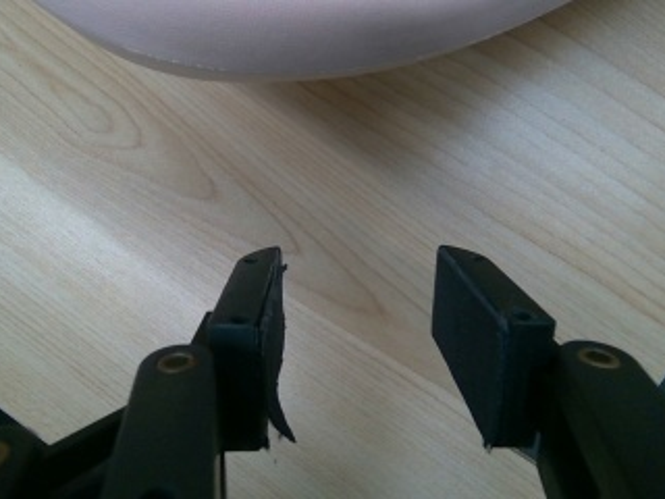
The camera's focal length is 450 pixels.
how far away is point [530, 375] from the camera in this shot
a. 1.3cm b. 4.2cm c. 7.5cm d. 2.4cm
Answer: c
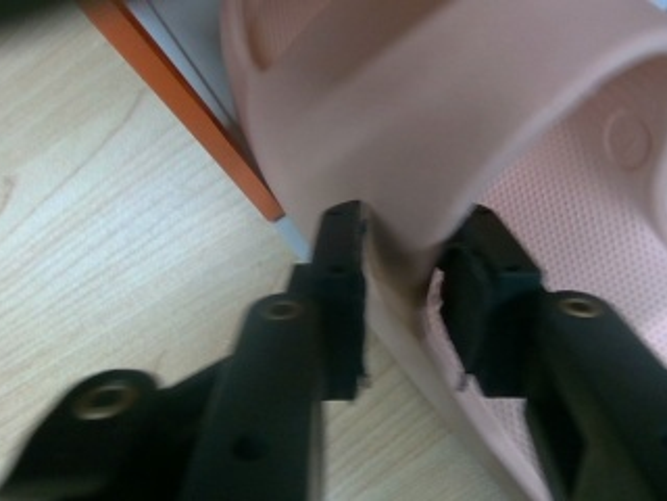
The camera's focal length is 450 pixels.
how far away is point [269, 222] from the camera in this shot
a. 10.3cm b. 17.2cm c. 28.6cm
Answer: b
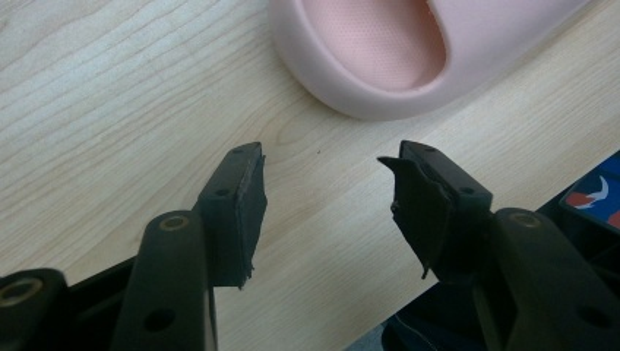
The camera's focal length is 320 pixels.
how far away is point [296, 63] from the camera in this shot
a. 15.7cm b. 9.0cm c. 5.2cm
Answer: a
